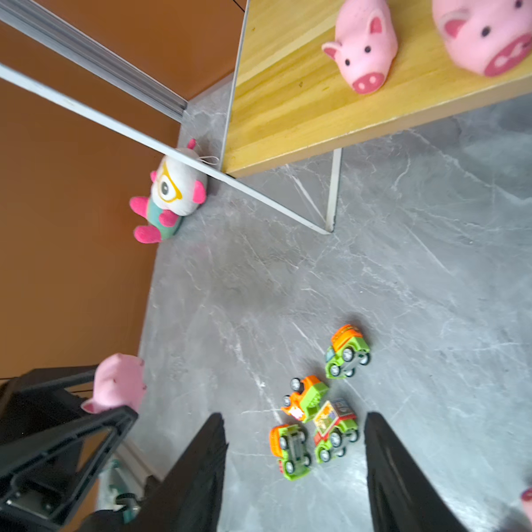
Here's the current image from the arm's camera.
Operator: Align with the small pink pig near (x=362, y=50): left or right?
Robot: right
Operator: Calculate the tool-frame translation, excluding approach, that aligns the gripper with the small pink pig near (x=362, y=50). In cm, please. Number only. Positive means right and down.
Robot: (3.2, -10.8)
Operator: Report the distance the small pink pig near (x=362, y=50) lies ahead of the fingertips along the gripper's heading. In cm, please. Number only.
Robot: 11.3
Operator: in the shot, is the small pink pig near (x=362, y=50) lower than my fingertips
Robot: no
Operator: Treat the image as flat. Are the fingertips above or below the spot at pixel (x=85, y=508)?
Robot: above
